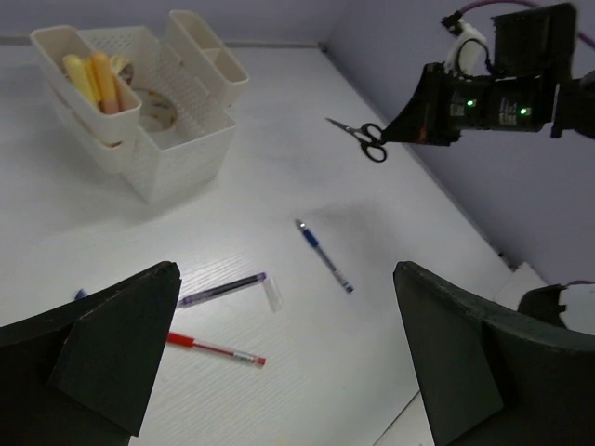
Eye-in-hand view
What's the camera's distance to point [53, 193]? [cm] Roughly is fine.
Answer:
41cm
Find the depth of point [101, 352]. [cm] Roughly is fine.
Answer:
9cm
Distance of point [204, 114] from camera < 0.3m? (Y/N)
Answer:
N
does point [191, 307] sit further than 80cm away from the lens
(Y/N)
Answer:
N
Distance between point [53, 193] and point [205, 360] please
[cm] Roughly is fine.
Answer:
26cm
